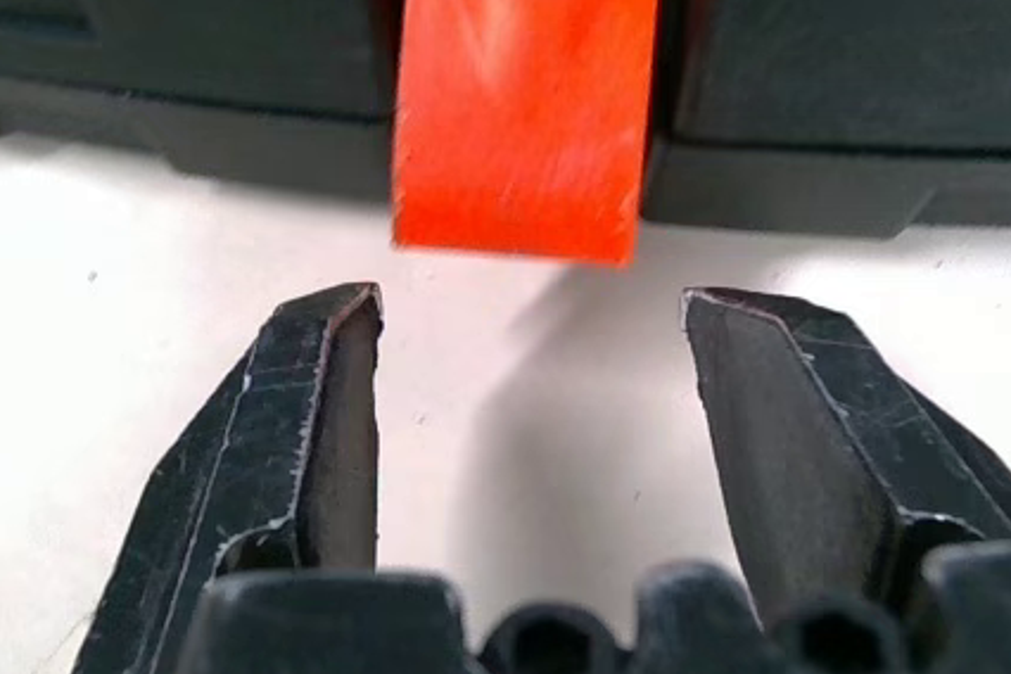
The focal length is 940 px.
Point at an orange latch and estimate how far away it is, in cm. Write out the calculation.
Location: (528, 81)
Endpoints: (398, 77), (651, 97)
Size in the image = √((651 − 398)² + (97 − 77)²) = 254 px
True size ≈ 2.8 cm
Depth = focal length × true size ÷ size in the image = 940 × 2.8 ÷ 254 = 10.4 cm
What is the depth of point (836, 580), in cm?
7.2
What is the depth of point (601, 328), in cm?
14.2
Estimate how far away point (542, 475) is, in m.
0.131
